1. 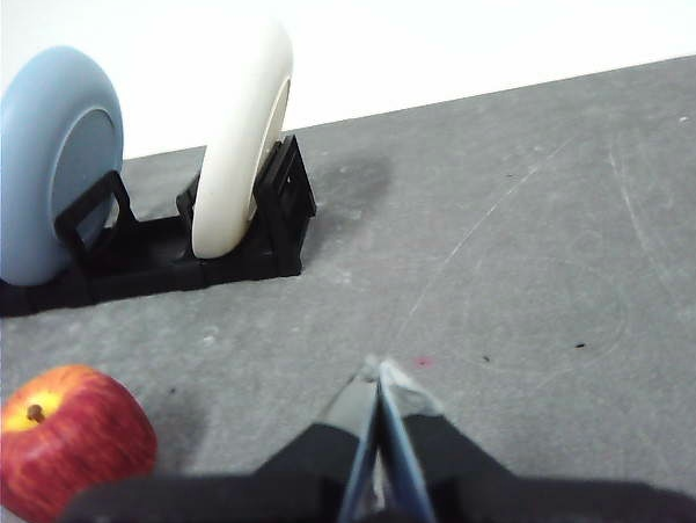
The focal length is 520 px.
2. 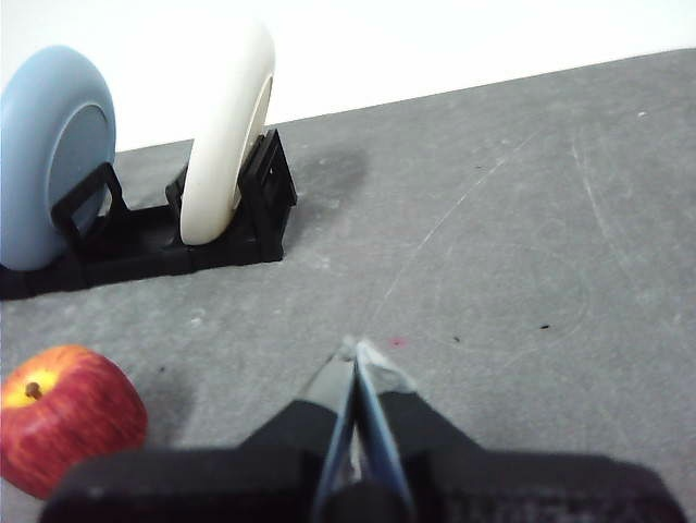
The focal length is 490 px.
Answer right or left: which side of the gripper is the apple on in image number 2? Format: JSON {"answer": "left"}
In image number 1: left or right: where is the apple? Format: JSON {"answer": "left"}
